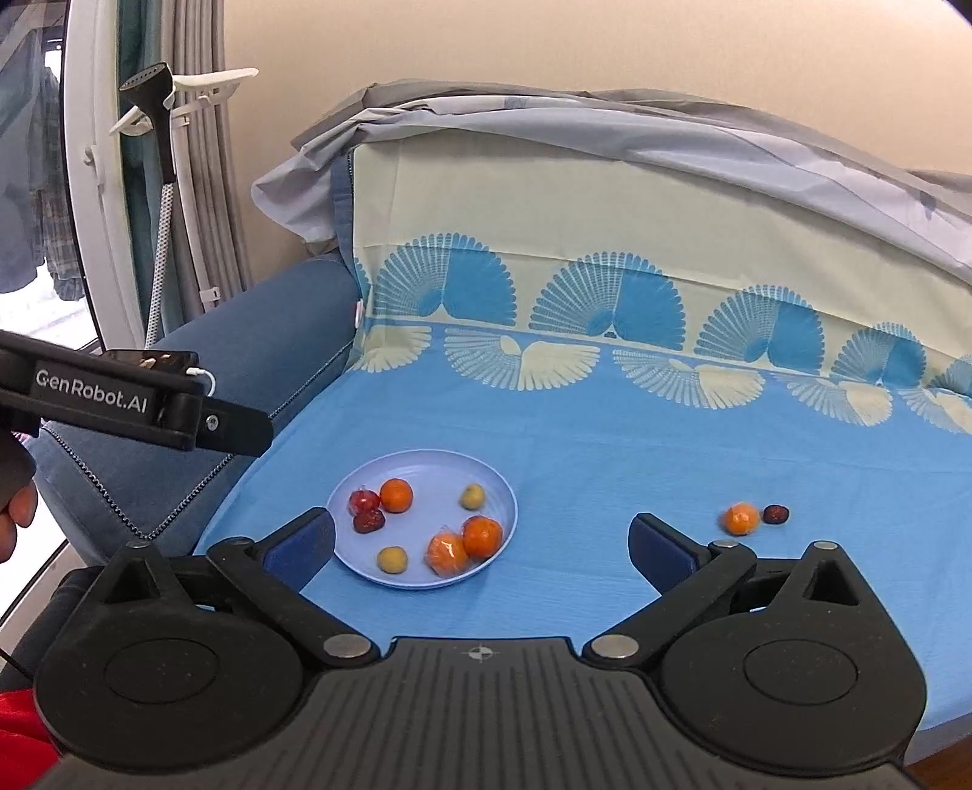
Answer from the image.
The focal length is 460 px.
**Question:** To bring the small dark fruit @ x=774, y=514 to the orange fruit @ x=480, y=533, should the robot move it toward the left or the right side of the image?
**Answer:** left

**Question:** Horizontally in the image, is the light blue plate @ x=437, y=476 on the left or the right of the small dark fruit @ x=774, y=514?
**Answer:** left

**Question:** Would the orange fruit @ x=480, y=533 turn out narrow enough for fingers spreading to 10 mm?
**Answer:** no

